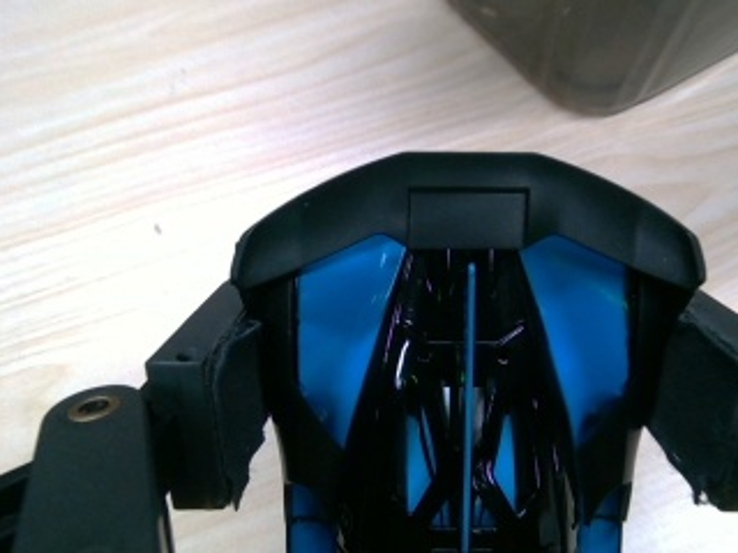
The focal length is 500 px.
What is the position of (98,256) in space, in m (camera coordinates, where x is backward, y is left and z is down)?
(-0.207, 0.107, -0.008)

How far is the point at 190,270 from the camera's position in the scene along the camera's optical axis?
0.650 ft

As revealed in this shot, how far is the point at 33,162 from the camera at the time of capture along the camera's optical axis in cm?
23.3

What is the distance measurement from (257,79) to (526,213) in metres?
0.20

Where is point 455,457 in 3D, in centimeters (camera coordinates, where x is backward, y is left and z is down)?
(-7.7, -1.4, 2.8)

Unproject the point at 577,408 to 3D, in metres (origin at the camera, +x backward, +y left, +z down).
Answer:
(-0.073, -0.031, 0.020)

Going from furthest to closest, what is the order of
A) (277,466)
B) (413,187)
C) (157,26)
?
(157,26), (277,466), (413,187)

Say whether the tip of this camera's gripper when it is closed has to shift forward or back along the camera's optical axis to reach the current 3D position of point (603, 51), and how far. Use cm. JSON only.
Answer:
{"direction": "forward", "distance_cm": 6.0}

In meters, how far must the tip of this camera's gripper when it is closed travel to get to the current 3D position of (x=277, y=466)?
0.09

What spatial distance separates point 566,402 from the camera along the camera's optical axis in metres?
0.07

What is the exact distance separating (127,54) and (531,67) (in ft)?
0.64

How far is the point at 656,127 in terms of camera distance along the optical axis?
0.647 ft

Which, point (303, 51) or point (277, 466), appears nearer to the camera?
point (277, 466)

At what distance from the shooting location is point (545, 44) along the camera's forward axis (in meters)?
0.19

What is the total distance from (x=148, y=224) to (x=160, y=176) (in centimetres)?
2.4

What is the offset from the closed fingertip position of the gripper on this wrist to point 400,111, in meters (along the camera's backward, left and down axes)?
(-0.106, 0.005, -0.079)

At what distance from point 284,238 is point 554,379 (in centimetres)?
4.4

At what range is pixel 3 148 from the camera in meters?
0.24

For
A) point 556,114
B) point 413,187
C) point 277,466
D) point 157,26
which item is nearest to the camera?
point 413,187

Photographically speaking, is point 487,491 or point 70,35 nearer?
point 487,491

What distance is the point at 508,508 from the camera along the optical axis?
0.08m

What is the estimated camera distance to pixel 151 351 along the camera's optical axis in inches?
7.34

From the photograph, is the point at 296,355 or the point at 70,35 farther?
the point at 70,35

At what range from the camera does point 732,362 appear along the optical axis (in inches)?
2.43

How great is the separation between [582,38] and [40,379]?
0.23 meters

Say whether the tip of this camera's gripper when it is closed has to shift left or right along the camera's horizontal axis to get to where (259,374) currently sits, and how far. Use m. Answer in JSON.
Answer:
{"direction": "left", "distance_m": 0.036}
